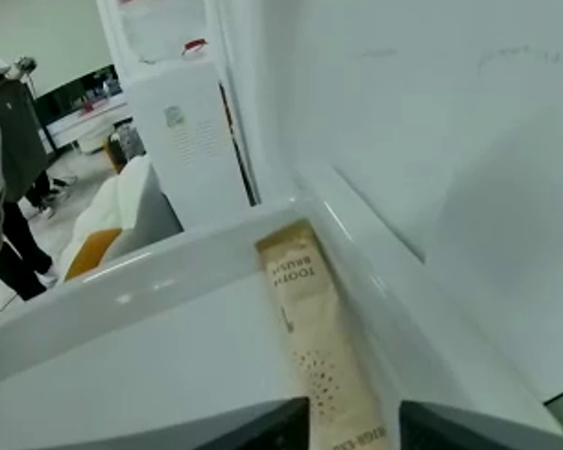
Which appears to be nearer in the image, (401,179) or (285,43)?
(401,179)

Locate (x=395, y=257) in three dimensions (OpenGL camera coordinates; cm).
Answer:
(6.5, -1.8, -14.9)

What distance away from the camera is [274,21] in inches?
11.39

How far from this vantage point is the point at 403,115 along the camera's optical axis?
122 millimetres

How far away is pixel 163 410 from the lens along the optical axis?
6.08 inches

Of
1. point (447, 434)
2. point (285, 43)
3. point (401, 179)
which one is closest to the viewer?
point (447, 434)

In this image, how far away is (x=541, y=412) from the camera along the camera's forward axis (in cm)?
6.9

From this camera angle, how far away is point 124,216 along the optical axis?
0.940 meters

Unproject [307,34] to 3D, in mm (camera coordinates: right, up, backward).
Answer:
(13, 155, -211)

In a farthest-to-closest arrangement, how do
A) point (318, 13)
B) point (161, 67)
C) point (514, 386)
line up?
point (161, 67), point (318, 13), point (514, 386)

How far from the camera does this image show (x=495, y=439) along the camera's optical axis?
44 mm

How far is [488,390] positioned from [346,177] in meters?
0.175

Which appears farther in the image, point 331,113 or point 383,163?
point 331,113

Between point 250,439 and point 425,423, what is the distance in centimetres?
5.2

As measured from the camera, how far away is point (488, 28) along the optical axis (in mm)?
63

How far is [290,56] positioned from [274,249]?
0.192 m

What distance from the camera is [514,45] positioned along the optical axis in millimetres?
56

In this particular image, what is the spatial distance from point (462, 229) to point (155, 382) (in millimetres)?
227

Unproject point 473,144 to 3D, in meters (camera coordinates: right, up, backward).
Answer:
(0.066, 0.031, -0.083)

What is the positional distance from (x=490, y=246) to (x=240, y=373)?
0.169 m

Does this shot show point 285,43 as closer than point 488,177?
No

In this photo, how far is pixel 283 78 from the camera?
0.316 m

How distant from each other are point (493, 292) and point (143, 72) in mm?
969
